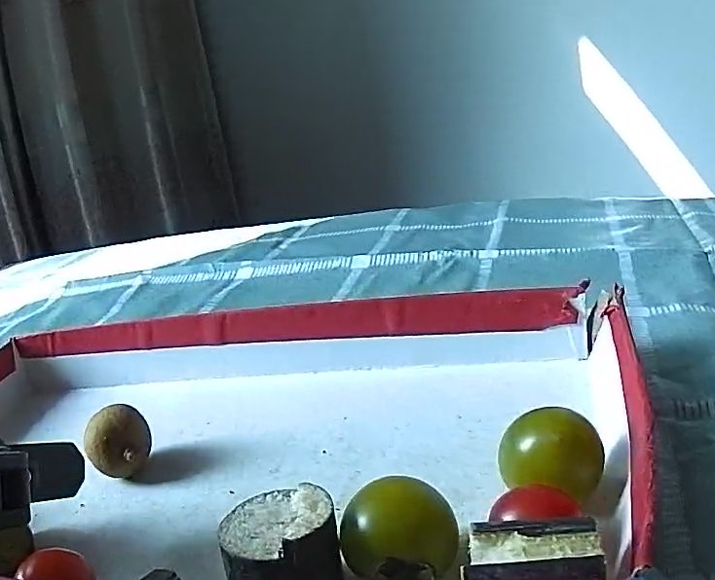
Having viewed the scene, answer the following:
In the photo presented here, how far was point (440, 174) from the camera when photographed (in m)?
1.219

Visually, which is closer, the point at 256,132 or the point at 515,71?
the point at 515,71

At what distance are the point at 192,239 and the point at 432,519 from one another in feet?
1.783

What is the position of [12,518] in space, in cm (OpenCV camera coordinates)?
(-8.5, 5.2, 15.7)

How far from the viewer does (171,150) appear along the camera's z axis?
137.3 cm

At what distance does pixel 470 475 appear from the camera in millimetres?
252

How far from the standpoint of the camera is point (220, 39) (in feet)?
4.387

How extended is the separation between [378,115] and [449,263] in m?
0.806

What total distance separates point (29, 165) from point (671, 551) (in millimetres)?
1106

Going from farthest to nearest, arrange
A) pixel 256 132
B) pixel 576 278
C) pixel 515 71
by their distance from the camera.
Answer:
pixel 256 132 → pixel 515 71 → pixel 576 278

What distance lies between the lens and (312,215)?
1366 millimetres

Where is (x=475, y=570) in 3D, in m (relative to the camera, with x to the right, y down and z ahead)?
(0.028, 0.066, 0.162)

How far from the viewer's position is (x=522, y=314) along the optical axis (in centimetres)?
32.2

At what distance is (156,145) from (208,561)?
1.170m

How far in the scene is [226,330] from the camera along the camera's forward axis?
35.7cm

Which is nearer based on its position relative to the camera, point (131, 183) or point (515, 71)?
point (515, 71)

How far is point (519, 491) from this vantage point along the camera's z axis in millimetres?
203
